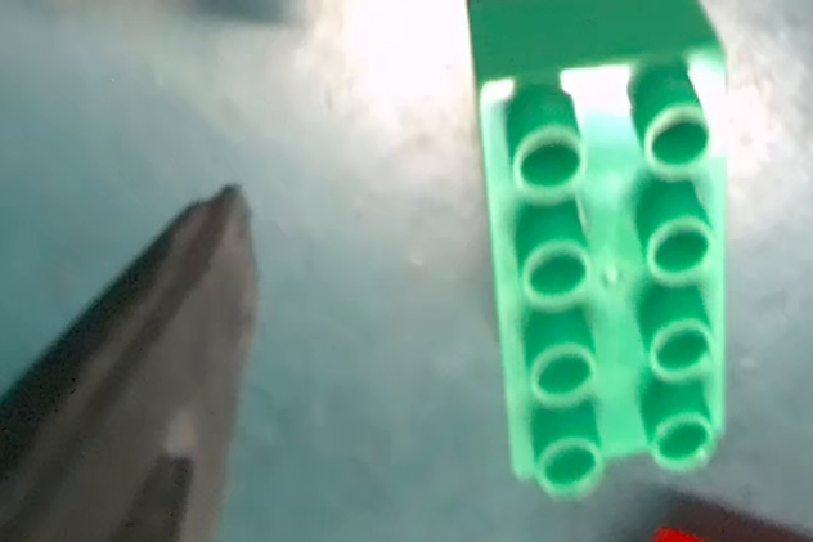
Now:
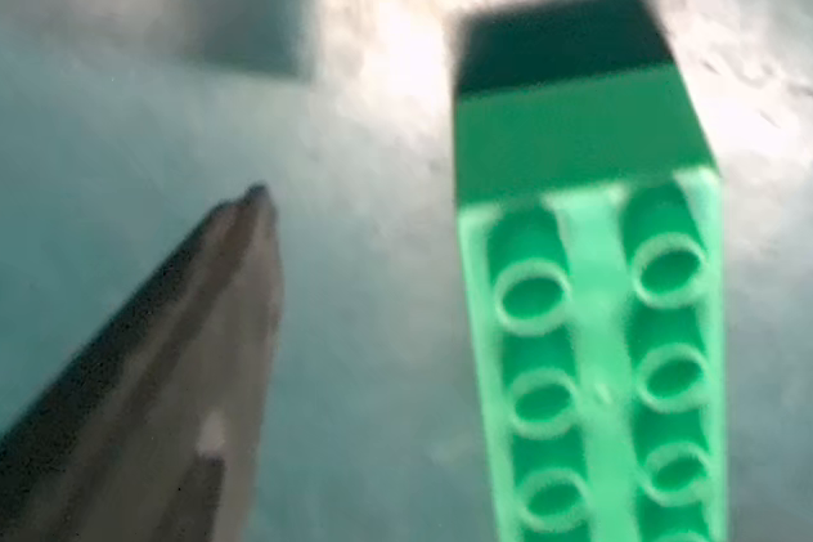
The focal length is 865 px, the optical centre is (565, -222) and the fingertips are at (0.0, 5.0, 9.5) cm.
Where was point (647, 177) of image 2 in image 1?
[657, 56]
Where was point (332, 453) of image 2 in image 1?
[339, 360]
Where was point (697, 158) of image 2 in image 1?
[705, 41]
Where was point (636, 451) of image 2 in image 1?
[641, 332]
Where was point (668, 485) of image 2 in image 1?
[672, 363]
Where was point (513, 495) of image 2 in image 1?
[524, 371]
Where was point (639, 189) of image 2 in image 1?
[650, 67]
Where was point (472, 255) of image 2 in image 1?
[491, 128]
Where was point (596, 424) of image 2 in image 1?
[604, 305]
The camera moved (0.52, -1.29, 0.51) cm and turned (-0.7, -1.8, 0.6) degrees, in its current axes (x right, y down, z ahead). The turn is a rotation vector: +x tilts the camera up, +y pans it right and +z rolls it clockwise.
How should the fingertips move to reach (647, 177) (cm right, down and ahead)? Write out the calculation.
Same point in image 1: (657, 56)
Lens distortion: small
Corrected for the turn = (657, 56) rotated by (0.7, 1.8, -0.6) degrees = (687, 44)
Shift in y = 44 - 177 = -133 px
Pixels from centre = 44 - (-222) = 266 px
Depth = (focal length * move down - pixels from centre * move ahead) / shift = (865 * (-1.29) - 266 * 0.51) / (-133) = (-1115.85 - 135.66) / (-133) = -1251.51 / (-133) = 9.4 cm
Right of the camera ≈ 0.9 cm
Down from the camera ≈ 4.1 cm
Offset = (right, down, depth) - fingertips = (0.9, 4.1, 9.4) - (0.0, 5.0, 9.5) = (0.9, -0.9, -0.1) cm
Would closing now pinch that exact spot? yes
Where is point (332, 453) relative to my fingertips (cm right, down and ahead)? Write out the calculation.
Same point in image 1: (339, 360)
Lens distortion: small
Corrected for the turn = (339, 360) rotated by (0.7, 1.8, -0.6) degrees = (375, 343)
Shift in y = 343 - 453 = -110 px
Pixels from centre = 343 - (-222) = 565 px
Depth = (focal length * move down - pixels from centre * move ahead) / shift = (865 * (-1.29) - 565 * 0.51) / (-110) = (-1115.85 - 288.15) / (-110) = -1404 / (-110) = 12.8 cm
Right of the camera ≈ -3.5 cm
Down from the camera ≈ 9.4 cm
Offset = (right, down, depth) - fingertips = (-3.5, 9.4, 12.8) - (0.0, 5.0, 9.5) = (-3.5, 4.4, 3.3) cm
Would closing now pinch that exact spot? no
